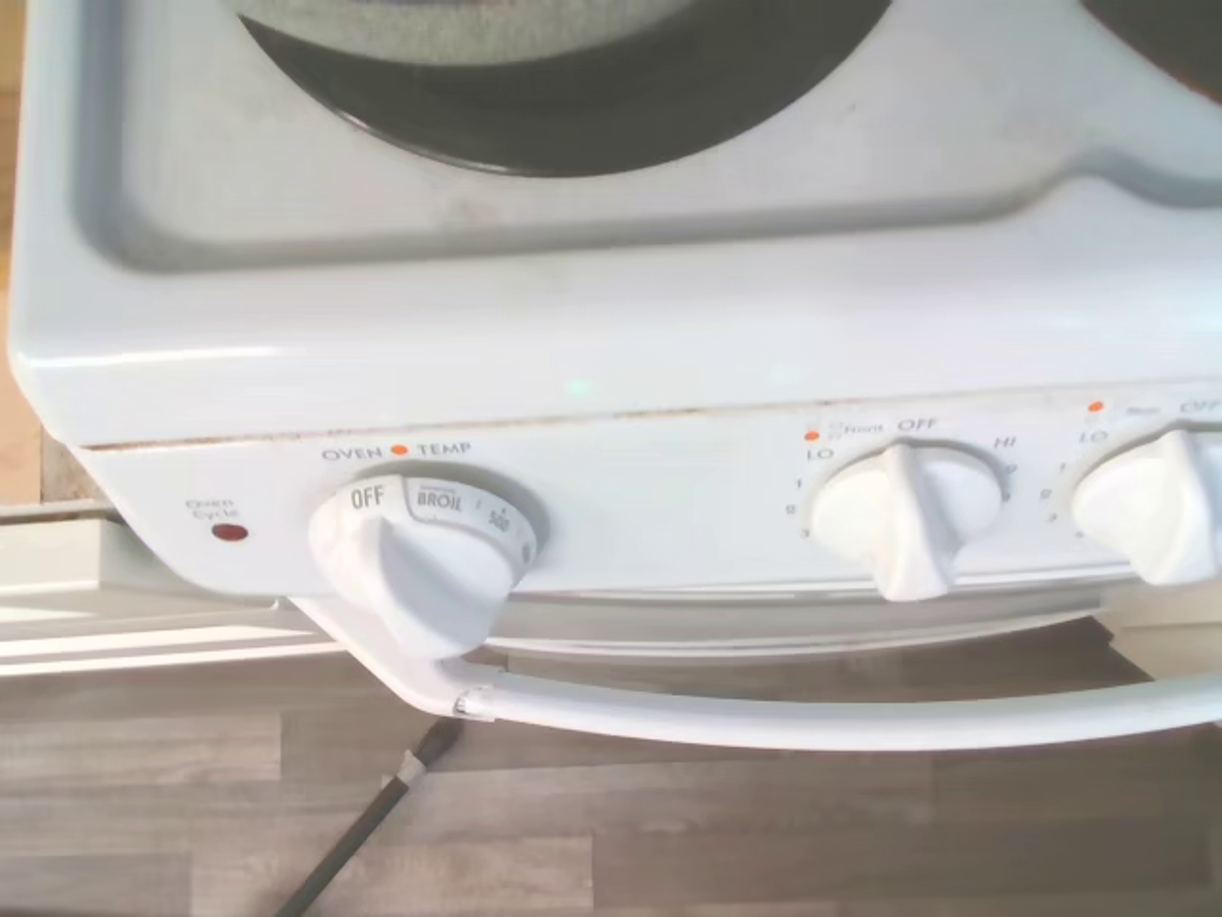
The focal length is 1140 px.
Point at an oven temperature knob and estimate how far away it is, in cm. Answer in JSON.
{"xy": [411, 553], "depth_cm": 29.5}
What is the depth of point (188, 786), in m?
1.181
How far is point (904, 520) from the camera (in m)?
0.290
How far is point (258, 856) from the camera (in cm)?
117.0
